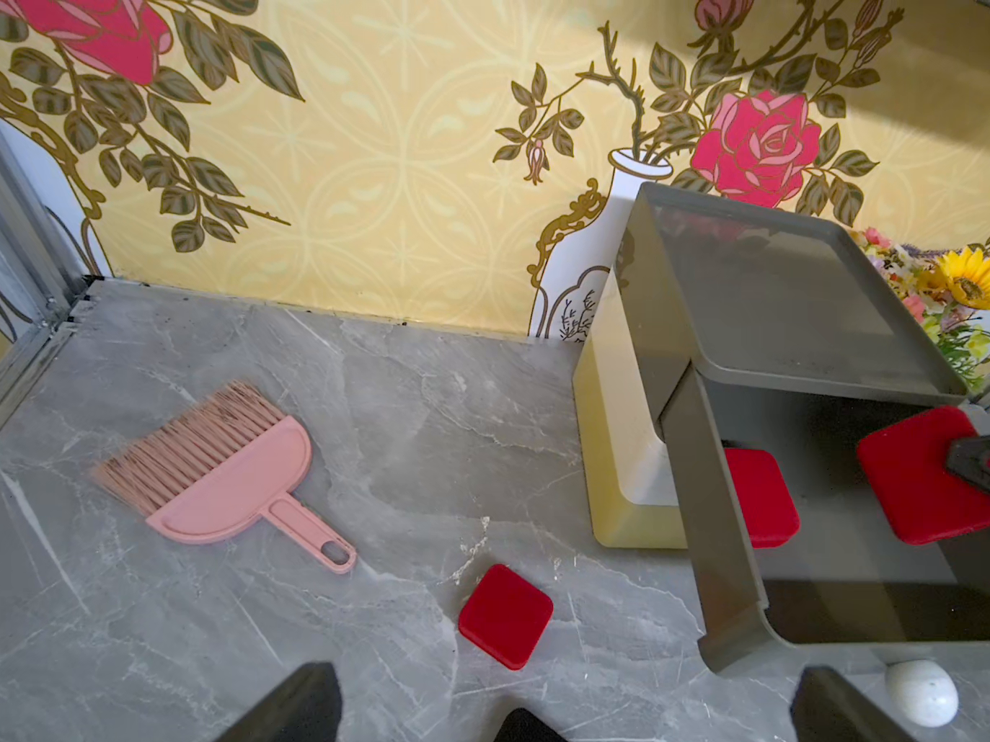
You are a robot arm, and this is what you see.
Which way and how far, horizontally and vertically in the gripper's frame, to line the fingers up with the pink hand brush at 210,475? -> left 27.0 centimetres; down 11.8 centimetres
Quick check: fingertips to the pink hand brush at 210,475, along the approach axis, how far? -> around 25.4 centimetres
